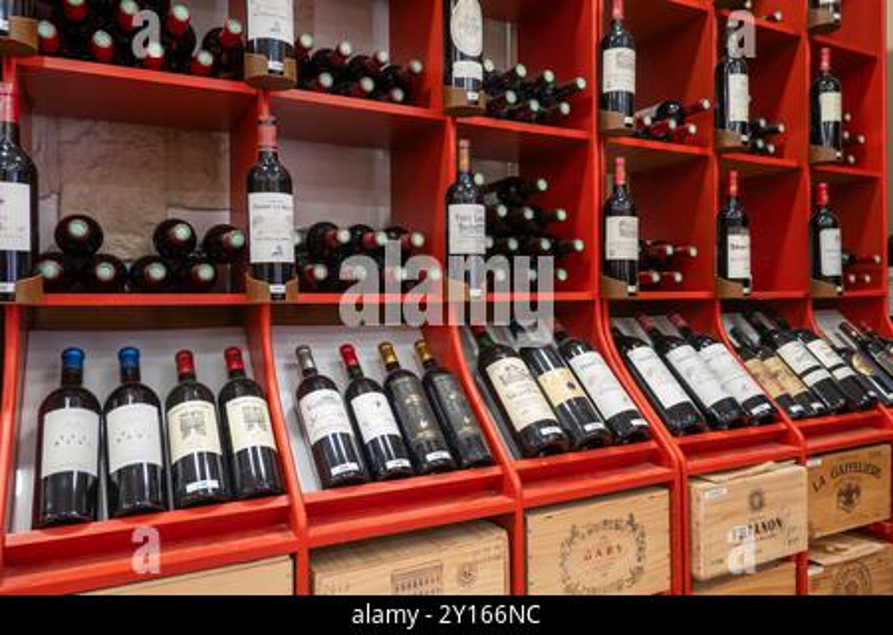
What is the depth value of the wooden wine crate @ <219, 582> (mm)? 1427mm
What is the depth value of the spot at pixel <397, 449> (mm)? 1608mm
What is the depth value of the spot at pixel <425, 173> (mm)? 1916mm
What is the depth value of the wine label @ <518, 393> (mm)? 1726mm
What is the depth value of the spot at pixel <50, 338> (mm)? 1647mm
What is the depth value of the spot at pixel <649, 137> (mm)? 2140mm
